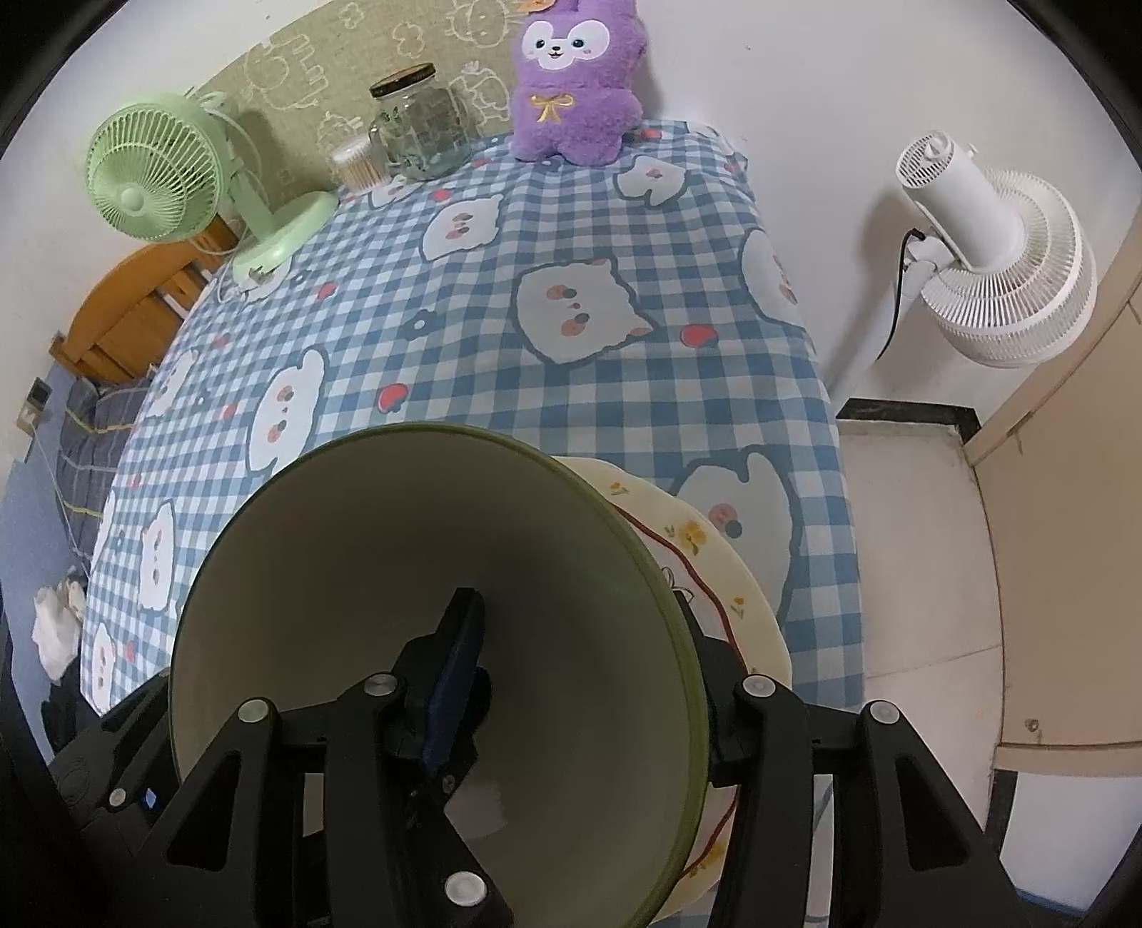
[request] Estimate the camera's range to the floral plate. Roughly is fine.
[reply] 141 millimetres
